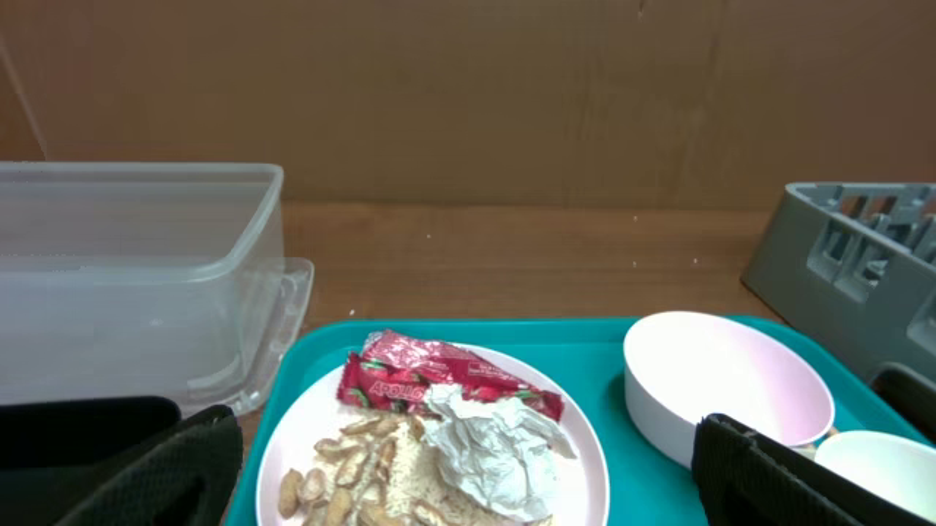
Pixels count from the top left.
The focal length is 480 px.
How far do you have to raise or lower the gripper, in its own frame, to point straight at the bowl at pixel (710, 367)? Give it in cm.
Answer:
14.5 cm down
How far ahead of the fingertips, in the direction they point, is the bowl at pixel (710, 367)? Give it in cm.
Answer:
20.3 cm
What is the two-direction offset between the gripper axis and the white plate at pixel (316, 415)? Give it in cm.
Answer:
9.5 cm to the left, 14.1 cm down
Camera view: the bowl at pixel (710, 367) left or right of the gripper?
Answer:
right
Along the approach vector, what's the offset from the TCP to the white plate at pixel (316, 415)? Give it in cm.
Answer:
15.1 cm
